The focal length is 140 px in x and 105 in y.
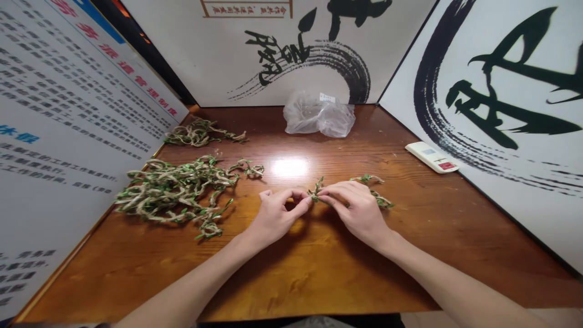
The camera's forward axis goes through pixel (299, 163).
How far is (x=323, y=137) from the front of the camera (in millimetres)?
431

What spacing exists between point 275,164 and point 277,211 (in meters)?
0.172

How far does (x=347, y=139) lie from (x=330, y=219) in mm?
295

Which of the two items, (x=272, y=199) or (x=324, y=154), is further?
(x=324, y=154)

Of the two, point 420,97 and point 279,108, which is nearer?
point 420,97

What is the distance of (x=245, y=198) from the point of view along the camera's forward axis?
0.972ft

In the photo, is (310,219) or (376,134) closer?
(310,219)

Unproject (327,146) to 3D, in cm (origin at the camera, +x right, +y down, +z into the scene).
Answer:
(7.8, -6.5, 40.4)

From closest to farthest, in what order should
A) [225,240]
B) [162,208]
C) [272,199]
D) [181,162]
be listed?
[272,199]
[225,240]
[162,208]
[181,162]

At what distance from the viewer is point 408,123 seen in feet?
1.510

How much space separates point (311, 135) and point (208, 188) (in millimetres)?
325

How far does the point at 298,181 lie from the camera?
32.2 cm

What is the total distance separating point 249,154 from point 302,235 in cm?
27.1

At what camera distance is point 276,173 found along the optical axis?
0.336 m

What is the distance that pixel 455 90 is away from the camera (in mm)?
322

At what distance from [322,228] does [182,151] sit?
436mm

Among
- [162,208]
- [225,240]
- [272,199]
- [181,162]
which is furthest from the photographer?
[181,162]

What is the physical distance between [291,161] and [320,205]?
15.0 cm

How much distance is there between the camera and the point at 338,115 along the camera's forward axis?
0.407 metres

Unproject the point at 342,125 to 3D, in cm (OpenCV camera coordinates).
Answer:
(12.5, -15.0, 42.0)

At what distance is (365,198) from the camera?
0.203 metres

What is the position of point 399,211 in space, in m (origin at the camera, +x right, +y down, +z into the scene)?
(0.197, 0.127, 0.282)

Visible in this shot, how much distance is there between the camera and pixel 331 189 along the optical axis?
23.1 cm
